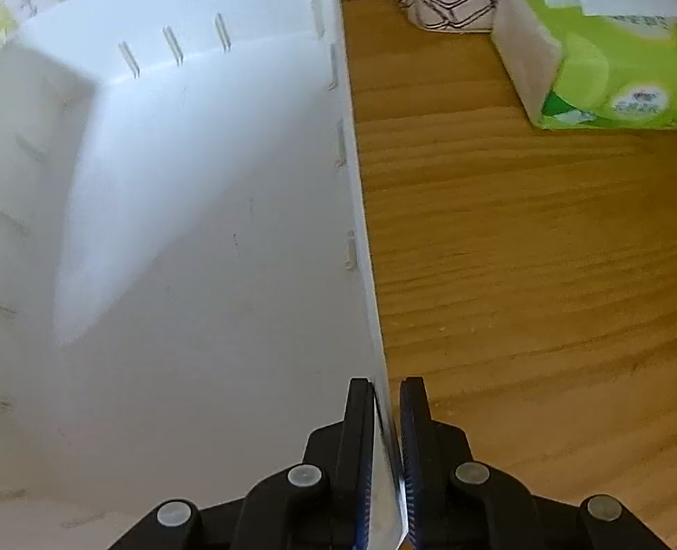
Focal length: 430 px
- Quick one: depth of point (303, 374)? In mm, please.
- Around 179 mm.
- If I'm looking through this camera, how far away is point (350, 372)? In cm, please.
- Around 17.5 cm.
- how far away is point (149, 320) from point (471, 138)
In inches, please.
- Around 7.9 in.
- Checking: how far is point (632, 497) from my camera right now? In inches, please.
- Around 5.9 in.
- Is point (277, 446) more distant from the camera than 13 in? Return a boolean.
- False
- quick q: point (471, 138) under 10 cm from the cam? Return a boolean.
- False
